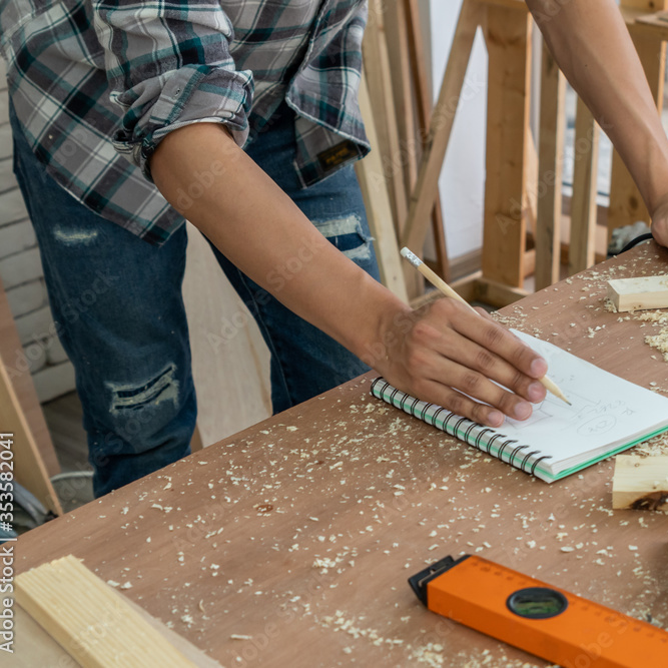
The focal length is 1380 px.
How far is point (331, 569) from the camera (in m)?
0.86
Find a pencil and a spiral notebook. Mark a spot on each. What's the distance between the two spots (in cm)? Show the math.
Pencil: at (460, 298), depth ≈ 100.6 cm
Spiral notebook: at (554, 420), depth ≈ 97.1 cm
Offset across the image ≈ 10.9 cm
Depth offset = 100.6 - 97.1 = 3.5 cm
Total distance = sqrt(offset across the image^2 + depth offset^2) = sqrt(10.9^2 + 3.5^2) = 11.4 cm
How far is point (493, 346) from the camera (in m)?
0.98
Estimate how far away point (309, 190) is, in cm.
125.5
